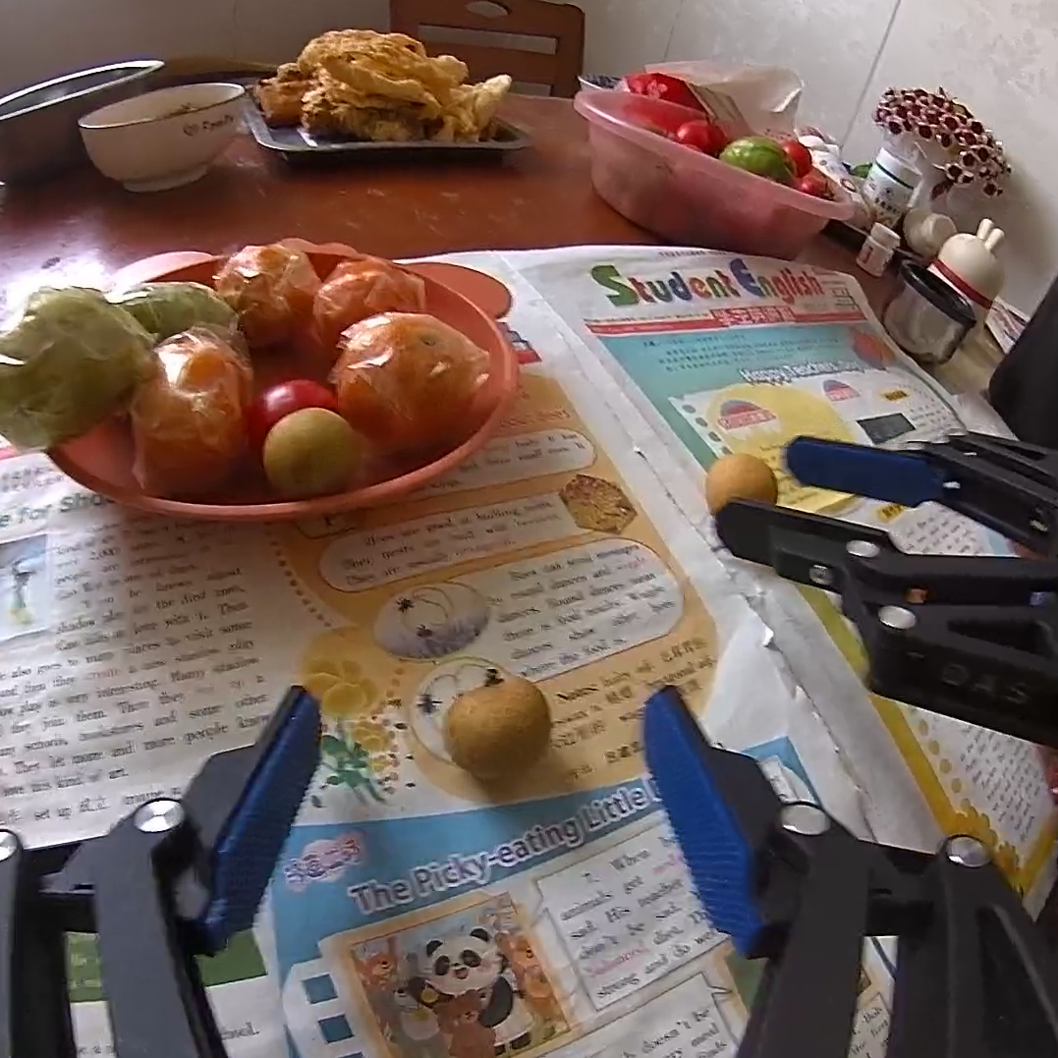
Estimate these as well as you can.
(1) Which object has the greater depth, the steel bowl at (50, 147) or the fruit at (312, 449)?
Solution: The steel bowl is the more distant one.
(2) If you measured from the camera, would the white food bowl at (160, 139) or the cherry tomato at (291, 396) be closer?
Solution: Looks like the cherry tomato.
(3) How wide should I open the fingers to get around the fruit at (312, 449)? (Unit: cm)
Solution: About 2.5 cm, judging by the image.
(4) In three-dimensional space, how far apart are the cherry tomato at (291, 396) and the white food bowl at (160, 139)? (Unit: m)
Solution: approx 0.265 m
